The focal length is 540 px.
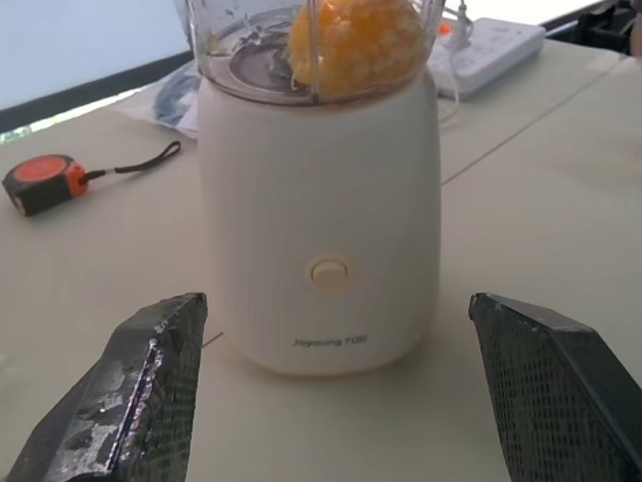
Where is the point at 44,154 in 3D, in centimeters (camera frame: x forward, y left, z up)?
(53.2, 27.9, 8.8)

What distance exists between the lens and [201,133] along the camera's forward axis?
10.10 inches

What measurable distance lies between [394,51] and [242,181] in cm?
8.6

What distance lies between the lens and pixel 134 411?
61 millimetres

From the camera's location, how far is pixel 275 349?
0.952 feet

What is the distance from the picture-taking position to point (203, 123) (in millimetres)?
252

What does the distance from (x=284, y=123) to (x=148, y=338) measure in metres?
0.176

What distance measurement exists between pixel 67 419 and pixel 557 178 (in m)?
0.449

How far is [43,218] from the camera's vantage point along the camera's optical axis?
0.443 m

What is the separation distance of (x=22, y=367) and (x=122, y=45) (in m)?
0.590

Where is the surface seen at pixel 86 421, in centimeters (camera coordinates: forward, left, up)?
(5.9, 2.7, -2.1)

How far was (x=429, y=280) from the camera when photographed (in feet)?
0.942

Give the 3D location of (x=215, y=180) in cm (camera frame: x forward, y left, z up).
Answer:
(25.7, 5.1, 2.9)

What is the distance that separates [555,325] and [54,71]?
0.802 m

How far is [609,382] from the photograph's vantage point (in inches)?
2.67

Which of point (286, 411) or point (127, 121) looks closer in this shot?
point (286, 411)

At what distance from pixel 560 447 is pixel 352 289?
0.665 ft

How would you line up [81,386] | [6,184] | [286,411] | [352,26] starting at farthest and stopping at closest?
[6,184]
[286,411]
[352,26]
[81,386]

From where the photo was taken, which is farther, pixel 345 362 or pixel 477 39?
pixel 477 39

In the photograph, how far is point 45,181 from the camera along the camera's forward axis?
1.470 feet

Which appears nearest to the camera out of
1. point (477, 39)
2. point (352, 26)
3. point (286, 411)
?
point (352, 26)

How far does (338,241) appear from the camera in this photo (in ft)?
0.854

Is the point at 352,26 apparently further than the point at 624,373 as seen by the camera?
Yes
